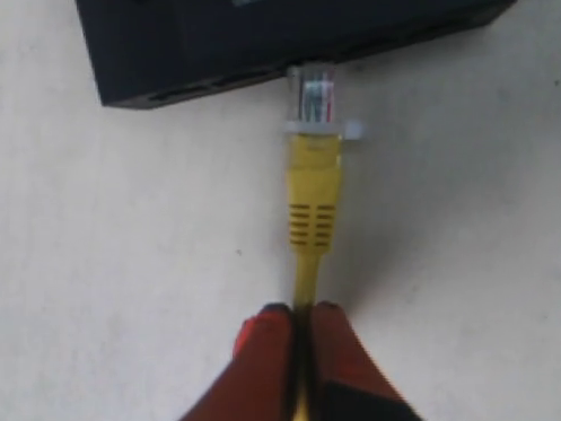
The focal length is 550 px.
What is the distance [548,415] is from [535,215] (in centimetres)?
4.8

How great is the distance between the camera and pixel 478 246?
0.127 meters

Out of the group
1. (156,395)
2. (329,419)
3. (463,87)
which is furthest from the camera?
(156,395)

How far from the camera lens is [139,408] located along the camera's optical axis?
14.7 centimetres

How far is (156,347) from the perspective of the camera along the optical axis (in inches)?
5.64

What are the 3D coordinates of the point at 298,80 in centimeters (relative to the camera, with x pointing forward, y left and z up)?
(10.7, -0.4, 2.5)

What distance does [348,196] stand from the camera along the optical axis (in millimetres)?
130

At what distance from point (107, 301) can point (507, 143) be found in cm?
10.4

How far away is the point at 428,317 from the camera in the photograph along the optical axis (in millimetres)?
132

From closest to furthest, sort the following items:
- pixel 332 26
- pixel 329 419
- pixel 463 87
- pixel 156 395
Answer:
pixel 329 419, pixel 332 26, pixel 463 87, pixel 156 395

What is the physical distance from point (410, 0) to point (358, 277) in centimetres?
6.4

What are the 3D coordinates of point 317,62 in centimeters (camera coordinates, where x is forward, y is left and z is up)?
(10.8, -0.7, 2.9)

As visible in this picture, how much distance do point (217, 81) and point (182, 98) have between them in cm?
1.7

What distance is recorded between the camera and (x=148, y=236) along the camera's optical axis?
0.457 ft

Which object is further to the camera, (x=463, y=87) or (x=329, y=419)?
(x=463, y=87)

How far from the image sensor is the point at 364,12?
9.9 cm

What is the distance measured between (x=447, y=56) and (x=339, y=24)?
0.034 meters

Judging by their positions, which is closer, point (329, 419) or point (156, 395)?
point (329, 419)

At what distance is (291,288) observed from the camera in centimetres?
13.6

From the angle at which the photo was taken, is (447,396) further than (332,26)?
Yes

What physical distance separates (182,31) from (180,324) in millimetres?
73

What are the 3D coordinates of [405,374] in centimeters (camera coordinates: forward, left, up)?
(13.4, -3.0, -3.9)

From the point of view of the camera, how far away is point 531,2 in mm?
118
